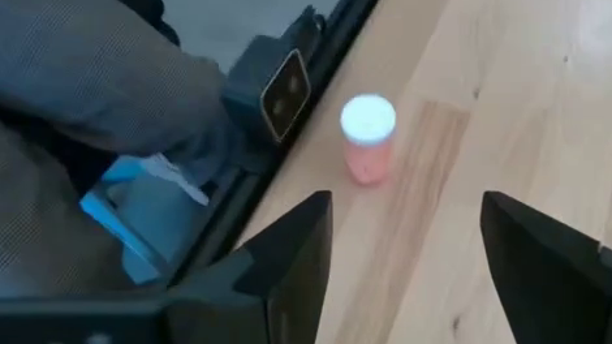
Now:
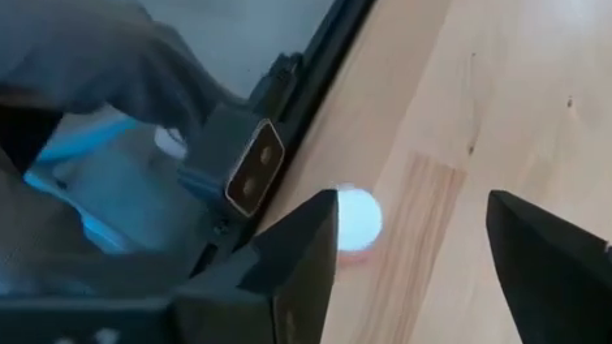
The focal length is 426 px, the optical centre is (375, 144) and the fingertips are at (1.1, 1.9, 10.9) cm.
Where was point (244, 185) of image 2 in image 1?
[274, 105]
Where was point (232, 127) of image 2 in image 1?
[267, 53]
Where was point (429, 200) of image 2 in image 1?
[437, 138]
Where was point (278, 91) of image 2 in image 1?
[306, 35]
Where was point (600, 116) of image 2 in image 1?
[596, 70]
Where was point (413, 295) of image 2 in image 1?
[421, 223]
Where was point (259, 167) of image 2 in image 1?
[288, 93]
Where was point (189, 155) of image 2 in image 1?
[230, 74]
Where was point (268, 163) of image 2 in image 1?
[296, 93]
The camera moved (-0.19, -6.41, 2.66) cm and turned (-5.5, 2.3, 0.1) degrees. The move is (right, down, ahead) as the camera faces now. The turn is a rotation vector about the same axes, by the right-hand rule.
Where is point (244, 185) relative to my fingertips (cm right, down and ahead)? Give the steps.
In image 1: (274, 105)
Lens distortion: small
Corrected for the turn = (274, 105) rotated by (5.5, -2.3, -0.1) degrees = (254, 63)
Parallax in y = 63 - 185 = -122 px
Pixels from centre = 63 - 144 = -81 px
Depth = (focal length * move down - pixels from centre * move ahead) / parallax = (426 * (-6.41) - (-81) * 2.66) / (-122) = (-2730.66 - (-215.46)) / (-122) = -2515.2 / (-122) = 20.6 cm
Right of the camera = (x - centre x) * depth / focal length = (244 - 375) * 20.6 / 426 = -6.3 cm
Down from the camera = (y - centre y) * depth / focal length = (185 - 144) * 20.6 / 426 = 2.0 cm
From the fingertips = (right, down, depth) - fingertips = (-6.3, 2.0, 20.6) - (1.1, 1.9, 10.9) = (-7.4, 0.1, 9.7) cm
Would the fingertips close on that exact spot? no
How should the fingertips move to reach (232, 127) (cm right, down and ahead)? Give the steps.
In image 1: (267, 53)
Lens distortion: small
Corrected for the turn = (267, 53) rotated by (5.5, -2.3, -0.1) degrees = (245, 8)
Parallax in y = 8 - 127 = -119 px
Pixels from centre = 8 - 144 = -136 px
Depth = (focal length * move down - pixels from centre * move ahead) / parallax = (426 * (-6.41) - (-136) * 2.66) / (-119) = (-2730.66 - (-361.76)) / (-119) = -2368.9 / (-119) = 19.9 cm
Right of the camera = (x - centre x) * depth / focal length = (232 - 375) * 19.9 / 426 = -6.7 cm
Down from the camera = (y - centre y) * depth / focal length = (127 - 144) * 19.9 / 426 = -0.8 cm
From the fingertips = (right, down, depth) - fingertips = (-6.7, -0.8, 19.9) - (1.1, 1.9, 10.9) = (-7.8, -2.7, 9.0) cm
Would the fingertips close on that exact spot? no
